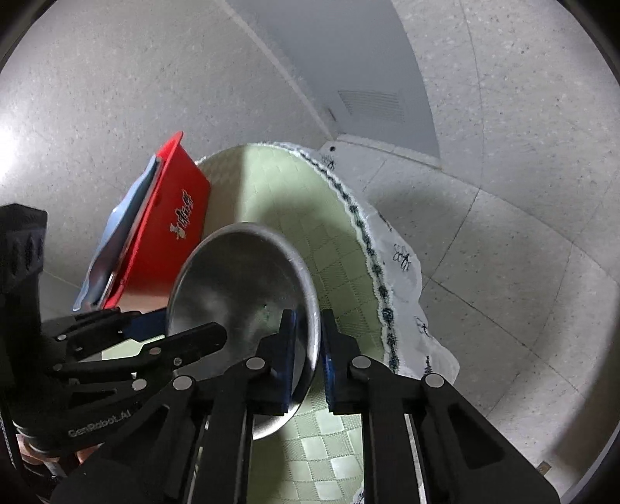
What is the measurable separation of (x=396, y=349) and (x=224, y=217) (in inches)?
7.48

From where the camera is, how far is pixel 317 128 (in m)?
1.55

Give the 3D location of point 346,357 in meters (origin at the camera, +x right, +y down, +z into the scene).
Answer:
(0.014, 0.037, 0.082)

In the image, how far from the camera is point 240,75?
1.04 m

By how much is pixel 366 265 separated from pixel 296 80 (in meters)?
1.55

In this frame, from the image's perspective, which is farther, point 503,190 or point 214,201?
point 503,190

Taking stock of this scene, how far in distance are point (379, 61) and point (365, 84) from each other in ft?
0.71

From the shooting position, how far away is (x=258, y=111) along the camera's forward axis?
4.069 feet

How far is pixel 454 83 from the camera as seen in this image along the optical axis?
0.55 m

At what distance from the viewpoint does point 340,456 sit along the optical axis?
0.291 ft

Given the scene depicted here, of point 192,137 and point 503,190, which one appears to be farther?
point 192,137

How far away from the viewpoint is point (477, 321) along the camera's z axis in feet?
2.46

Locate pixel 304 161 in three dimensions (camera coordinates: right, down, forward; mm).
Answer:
(-3, -78, 187)

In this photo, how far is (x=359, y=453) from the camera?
3.35 inches

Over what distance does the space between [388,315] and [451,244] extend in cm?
101.4

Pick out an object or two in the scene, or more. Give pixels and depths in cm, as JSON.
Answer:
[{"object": "speckled grey floor", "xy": [504, 232], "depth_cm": 79.1}, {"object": "steel bowl", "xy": [240, 280], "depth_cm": 15.5}]

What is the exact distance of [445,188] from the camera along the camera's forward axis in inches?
40.58

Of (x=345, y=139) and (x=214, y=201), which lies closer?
(x=214, y=201)
